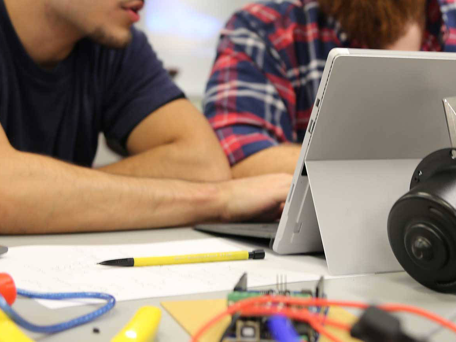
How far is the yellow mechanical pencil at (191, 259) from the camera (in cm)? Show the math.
Edge pixels: (100, 264), (265, 254)
Actual span across the line of sight: about 17.3 cm
Apparent span = sqrt((265 - 100)^2 + (264 - 254)^2) = 165 px
Focal length: about 630 px
Depth = focal length * actual span / apparent span = 630 * 17.3 / 165 = 66.1 cm
